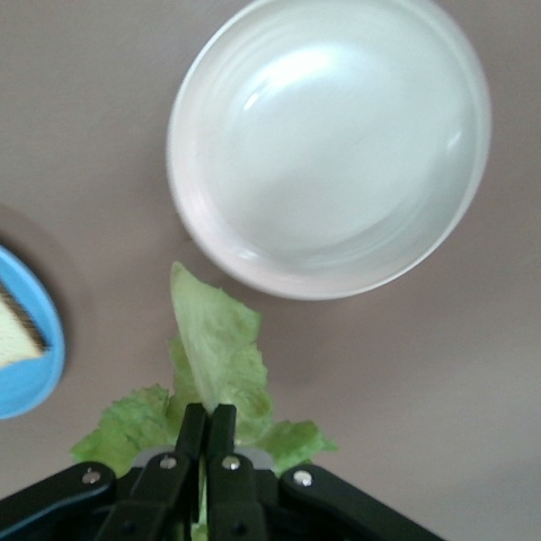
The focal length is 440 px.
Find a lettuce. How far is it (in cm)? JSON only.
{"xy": [220, 369], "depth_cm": 17.1}
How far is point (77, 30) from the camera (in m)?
0.275
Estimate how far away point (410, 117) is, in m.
0.282
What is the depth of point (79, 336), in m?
0.381
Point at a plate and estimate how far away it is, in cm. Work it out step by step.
Pixel: (327, 138)
Endpoints: (167, 149), (488, 149)
Apparent size = 488 - 167 = 321 px
True size ≈ 20.4 cm
Distance from the camera = focal length * true size / apparent size = 440 * 20.4 / 321 = 28.0 cm
